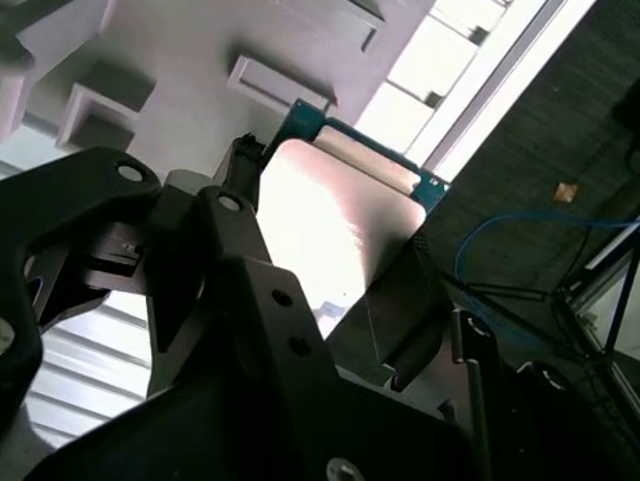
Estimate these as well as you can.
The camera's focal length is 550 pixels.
The surface at (628, 67) vs the surface at (231, 246): is the first one farther from the camera?
(A) Yes
(B) No
A
depth of the surface at (99, 417)
(A) 454 millimeters
(B) 228 millimeters
(C) 905 millimeters
A
how far apart the surface at (231, 246) and the surface at (461, 109)
(A) 167 millimeters
(B) 252 millimeters
B
What's farther from the viewpoint: the surface at (90, 24) or the surface at (158, 433)?
(A) the surface at (90, 24)
(B) the surface at (158, 433)
A
What's the distance to the surface at (461, 109) from the camera position?
(A) 319 millimeters
(B) 150 millimeters
A
How far does the camera sit from the surface at (204, 225)?
(A) 51 millimeters
(B) 103 millimeters
(C) 210 millimeters
(D) 25 millimeters
B
